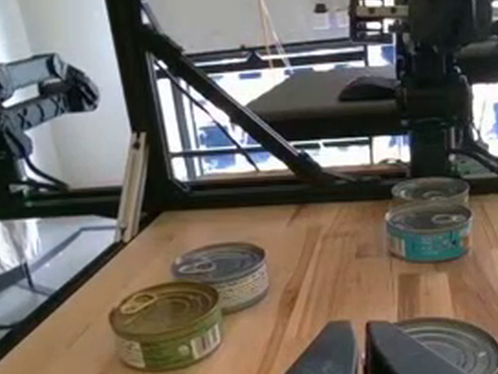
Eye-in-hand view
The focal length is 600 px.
1. Quick one: the teal-labelled tin at x=431, y=226 narrower than 4.3 cm?
no
2. Looking at this image, is the teal-labelled tin at x=431, y=226 placed to the right or the left of the silver-lidded tin at x=222, y=266?
right
